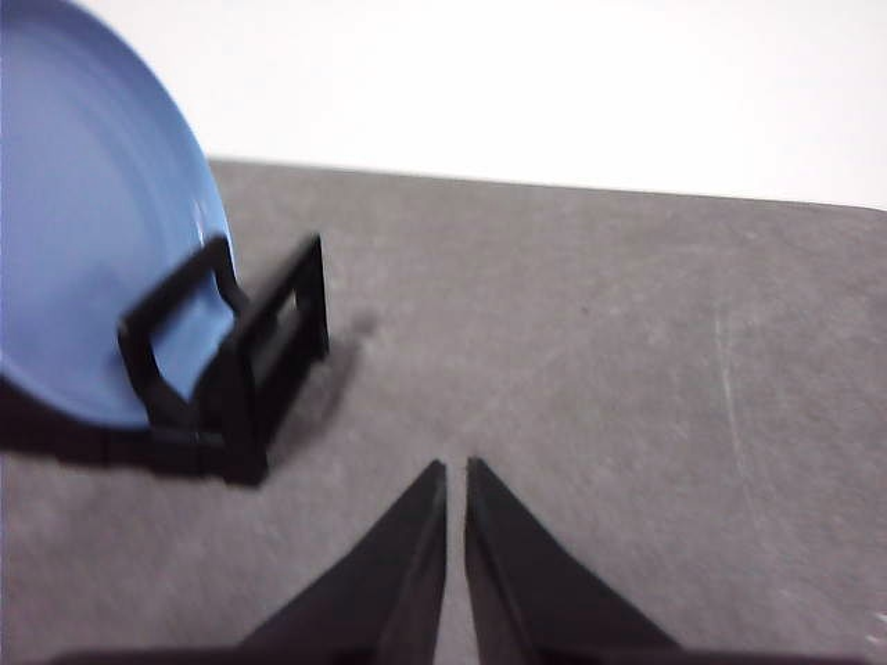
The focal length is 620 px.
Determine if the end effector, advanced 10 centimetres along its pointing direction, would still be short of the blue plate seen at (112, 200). Yes
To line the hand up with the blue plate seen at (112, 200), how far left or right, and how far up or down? 17.9 centimetres to the left, then 1.7 centimetres up
